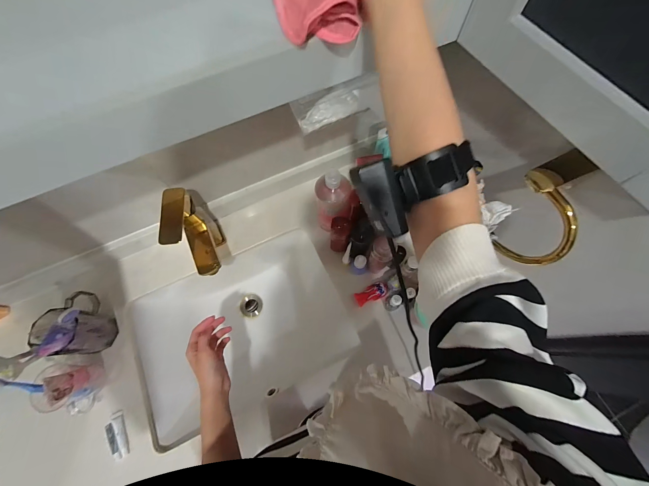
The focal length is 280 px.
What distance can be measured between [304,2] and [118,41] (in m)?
0.201

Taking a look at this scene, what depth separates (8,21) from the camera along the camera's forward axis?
0.822 ft

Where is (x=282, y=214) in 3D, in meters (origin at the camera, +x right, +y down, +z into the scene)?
(-0.105, -0.070, 0.687)

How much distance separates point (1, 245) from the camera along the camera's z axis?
0.550m

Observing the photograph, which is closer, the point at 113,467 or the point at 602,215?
the point at 602,215

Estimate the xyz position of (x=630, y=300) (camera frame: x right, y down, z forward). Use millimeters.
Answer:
(404, 76, 364)

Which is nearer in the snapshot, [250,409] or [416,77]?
[416,77]

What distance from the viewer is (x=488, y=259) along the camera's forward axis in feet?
0.673

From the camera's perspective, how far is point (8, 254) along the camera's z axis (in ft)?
1.856

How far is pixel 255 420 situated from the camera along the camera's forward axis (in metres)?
0.499

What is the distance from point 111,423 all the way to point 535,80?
0.828m

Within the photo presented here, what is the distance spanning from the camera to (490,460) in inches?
5.95

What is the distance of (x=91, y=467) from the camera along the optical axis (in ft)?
1.554

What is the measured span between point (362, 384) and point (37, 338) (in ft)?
1.870

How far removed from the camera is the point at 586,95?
26.2 cm

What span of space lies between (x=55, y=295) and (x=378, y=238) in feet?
2.318

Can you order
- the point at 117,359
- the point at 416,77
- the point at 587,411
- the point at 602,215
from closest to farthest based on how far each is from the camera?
the point at 587,411, the point at 416,77, the point at 602,215, the point at 117,359

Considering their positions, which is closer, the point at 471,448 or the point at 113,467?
the point at 471,448

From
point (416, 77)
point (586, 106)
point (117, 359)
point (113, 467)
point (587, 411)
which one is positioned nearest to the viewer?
point (587, 411)

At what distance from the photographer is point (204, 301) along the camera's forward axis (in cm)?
70.9

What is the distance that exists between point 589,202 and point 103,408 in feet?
2.772

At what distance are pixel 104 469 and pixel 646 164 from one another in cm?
84.2

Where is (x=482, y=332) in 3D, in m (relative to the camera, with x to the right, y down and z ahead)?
(0.104, 0.059, 0.181)
